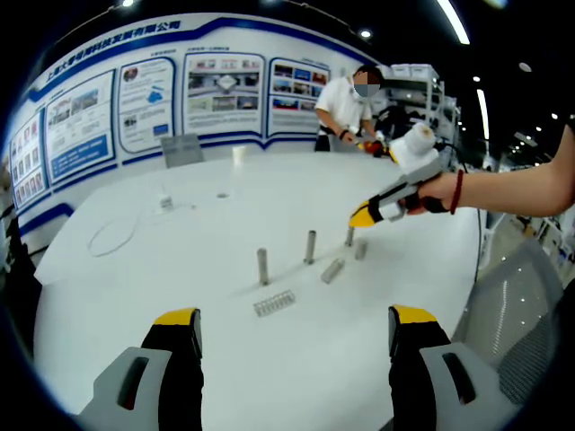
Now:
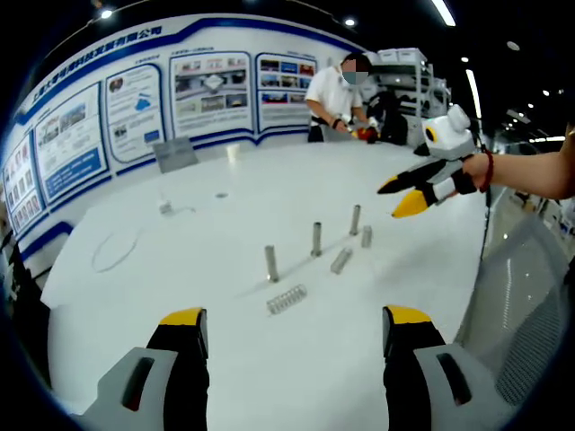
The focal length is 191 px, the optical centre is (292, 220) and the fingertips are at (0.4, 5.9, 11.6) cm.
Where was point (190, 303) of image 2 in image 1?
[182, 302]
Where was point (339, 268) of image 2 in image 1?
[329, 277]
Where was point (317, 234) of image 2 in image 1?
[311, 243]
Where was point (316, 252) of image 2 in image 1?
[309, 260]
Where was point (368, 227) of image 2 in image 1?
[363, 240]
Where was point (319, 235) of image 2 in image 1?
[313, 244]
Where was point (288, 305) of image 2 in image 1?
[274, 309]
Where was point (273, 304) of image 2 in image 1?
[260, 307]
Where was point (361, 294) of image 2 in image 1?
[350, 305]
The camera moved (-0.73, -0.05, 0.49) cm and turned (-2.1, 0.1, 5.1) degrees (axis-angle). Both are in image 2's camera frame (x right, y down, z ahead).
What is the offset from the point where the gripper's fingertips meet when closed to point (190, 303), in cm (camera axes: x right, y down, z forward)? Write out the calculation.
Same point in image 1: (182, 302)
Lens distortion: too large to triangulate
Depth by eye ~ 21.8 cm
Right of the camera ~ -14.1 cm
Down from the camera ~ 11.5 cm
From the fingertips = (right, down, depth) - fingertips = (-14.1, 11.5, 21.8) - (0.4, 5.9, 11.6) = (-14.5, 5.6, 10.2) cm
Between the fingers? no
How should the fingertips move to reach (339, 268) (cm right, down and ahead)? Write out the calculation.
Same point in image 1: (329, 277)
Lens distortion: small
Without the rotation = (329, 277) rotated by (2.1, -0.1, -5.1) degrees = (333, 266)
Shift in x = 333 - 339 = -6 px, too small to triangulate
Depth by eye ~ 26.5 cm
Right of the camera ~ 6.8 cm
Down from the camera ~ 6.9 cm
From the fingertips = (right, down, depth) - fingertips = (6.8, 6.9, 26.5) - (0.4, 5.9, 11.6) = (6.4, 1.0, 14.9) cm
Between the fingers? no
